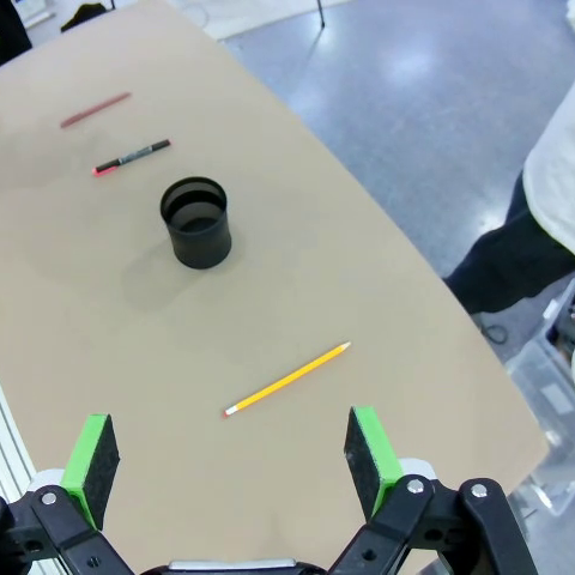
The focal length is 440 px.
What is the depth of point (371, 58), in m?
2.048
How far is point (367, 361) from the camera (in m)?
0.529
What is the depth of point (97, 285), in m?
0.594
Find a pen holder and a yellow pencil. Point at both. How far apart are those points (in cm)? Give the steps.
Pen holder: at (193, 206), depth ≈ 56.5 cm
Yellow pencil: at (334, 352), depth ≈ 52.9 cm
Difference in the image plane ≈ 25.9 cm
Depth difference = 56.5 - 52.9 = 3.6 cm
Straight-line distance = sqrt(difference in the image plane^2 + depth difference^2) = sqrt(25.9^2 + 3.6^2) = 26.1 cm
